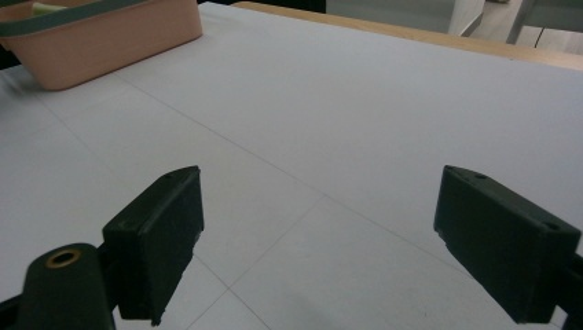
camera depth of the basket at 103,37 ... 39.2 centimeters
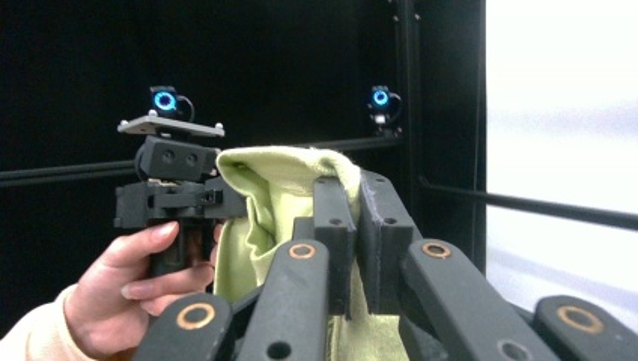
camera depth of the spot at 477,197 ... 125.2 centimeters
